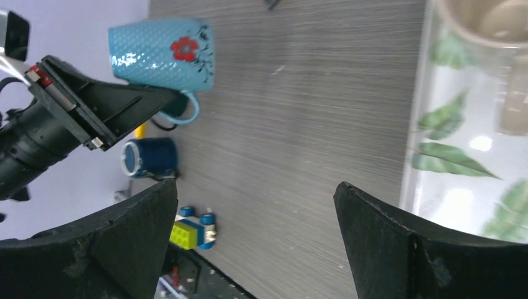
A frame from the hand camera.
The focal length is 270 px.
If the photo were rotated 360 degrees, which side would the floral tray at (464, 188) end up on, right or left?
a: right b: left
a

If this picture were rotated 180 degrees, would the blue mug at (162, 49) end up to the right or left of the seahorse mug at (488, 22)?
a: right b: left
a

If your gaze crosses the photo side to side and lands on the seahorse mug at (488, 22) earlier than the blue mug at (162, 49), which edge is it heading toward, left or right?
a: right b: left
b

